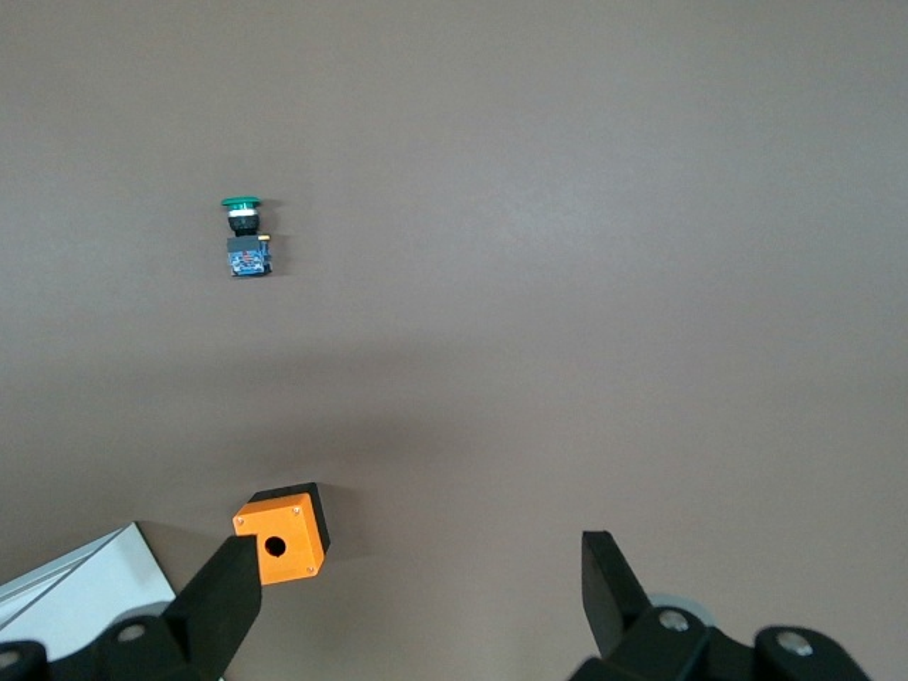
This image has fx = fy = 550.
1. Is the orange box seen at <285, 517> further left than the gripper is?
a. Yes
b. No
a.
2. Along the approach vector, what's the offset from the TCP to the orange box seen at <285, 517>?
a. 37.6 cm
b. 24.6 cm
a.
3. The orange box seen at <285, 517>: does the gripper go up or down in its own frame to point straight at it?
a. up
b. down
b.
